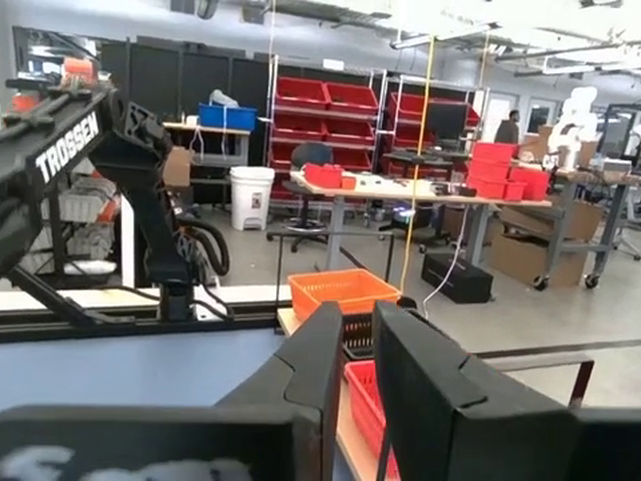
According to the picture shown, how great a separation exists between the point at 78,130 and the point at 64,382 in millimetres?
366

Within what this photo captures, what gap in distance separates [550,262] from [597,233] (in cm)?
59.0

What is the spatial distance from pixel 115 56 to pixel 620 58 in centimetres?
503.6

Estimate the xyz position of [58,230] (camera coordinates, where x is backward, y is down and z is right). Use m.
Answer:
(-2.248, -0.053, -1.393)

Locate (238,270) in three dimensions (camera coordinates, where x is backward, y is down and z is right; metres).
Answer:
(-2.869, 0.200, -0.549)

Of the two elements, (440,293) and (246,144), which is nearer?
(440,293)

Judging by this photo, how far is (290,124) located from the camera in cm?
367.9

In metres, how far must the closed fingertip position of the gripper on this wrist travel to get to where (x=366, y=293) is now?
0.569

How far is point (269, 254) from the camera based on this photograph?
3.198m

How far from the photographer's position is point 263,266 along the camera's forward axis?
2.992m

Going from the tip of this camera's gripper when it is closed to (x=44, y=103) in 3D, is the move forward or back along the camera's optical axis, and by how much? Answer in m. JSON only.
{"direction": "forward", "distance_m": 0.221}

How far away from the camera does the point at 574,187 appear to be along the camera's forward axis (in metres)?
3.020

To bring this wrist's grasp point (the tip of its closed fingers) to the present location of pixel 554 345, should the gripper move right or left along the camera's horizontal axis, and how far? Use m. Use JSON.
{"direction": "right", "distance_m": 1.313}

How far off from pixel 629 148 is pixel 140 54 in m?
4.997

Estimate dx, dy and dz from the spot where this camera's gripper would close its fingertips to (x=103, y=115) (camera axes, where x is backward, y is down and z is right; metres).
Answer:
(-0.262, -0.128, -0.198)

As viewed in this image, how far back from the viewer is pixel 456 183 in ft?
9.459

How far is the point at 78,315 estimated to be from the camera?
2.064ft

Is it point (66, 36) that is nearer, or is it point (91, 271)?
point (91, 271)

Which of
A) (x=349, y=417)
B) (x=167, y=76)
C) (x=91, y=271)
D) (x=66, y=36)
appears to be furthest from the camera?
(x=66, y=36)

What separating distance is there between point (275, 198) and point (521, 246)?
6.606 ft

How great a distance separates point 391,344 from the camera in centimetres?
8.6

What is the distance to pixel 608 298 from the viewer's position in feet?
10.501

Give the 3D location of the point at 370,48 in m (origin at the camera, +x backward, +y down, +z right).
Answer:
(-4.625, -2.050, 0.532)

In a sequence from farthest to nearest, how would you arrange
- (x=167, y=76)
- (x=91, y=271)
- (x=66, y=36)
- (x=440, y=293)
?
(x=66, y=36) > (x=167, y=76) > (x=440, y=293) > (x=91, y=271)

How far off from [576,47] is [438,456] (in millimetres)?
5577

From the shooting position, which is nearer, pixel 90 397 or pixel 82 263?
pixel 90 397

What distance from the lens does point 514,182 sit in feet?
9.054
